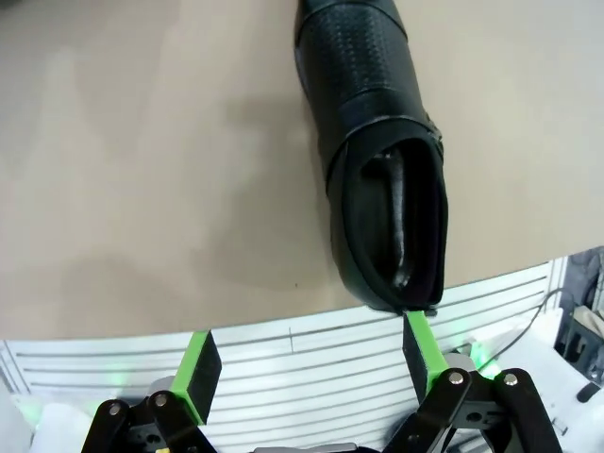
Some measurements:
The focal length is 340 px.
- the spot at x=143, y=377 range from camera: 17.3 inches.
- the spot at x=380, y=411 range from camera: 20.8 inches.
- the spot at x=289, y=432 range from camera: 20.1 inches.
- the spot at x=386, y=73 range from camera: 7.3 inches.
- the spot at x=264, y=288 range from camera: 11.1 inches.
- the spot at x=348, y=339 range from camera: 18.6 inches.
